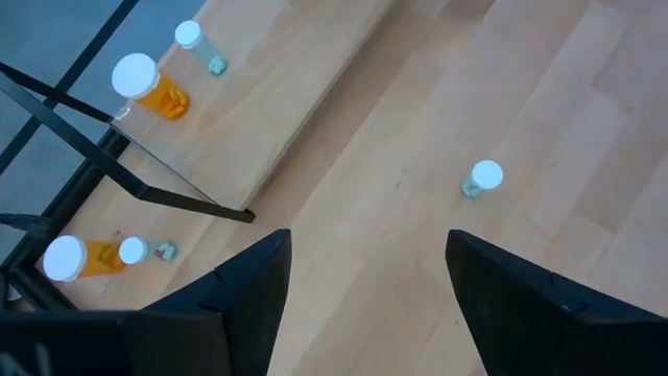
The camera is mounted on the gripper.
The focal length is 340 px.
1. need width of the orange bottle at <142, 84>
38 millimetres
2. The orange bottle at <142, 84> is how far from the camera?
321 millimetres
